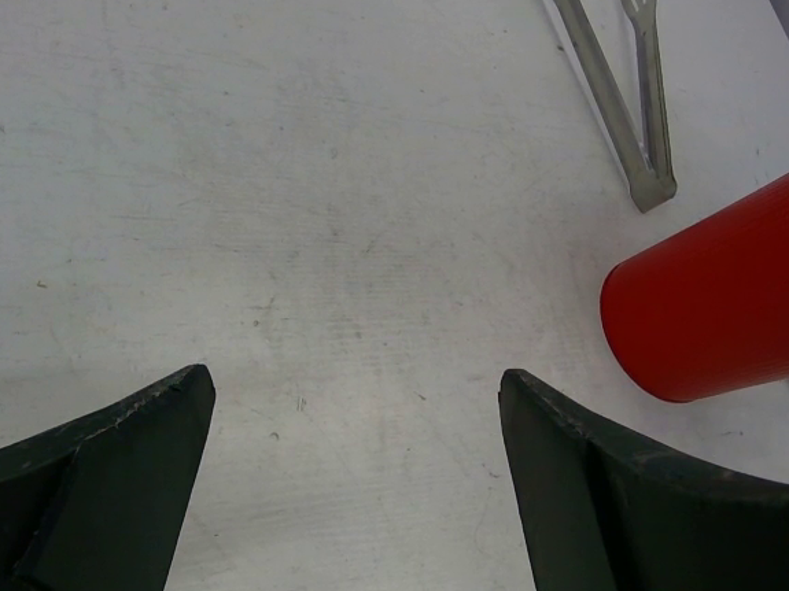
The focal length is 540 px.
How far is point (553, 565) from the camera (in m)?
0.10
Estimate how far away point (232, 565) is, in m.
0.23
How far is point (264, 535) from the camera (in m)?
0.24
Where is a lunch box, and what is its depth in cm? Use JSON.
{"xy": [726, 306], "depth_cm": 28.4}
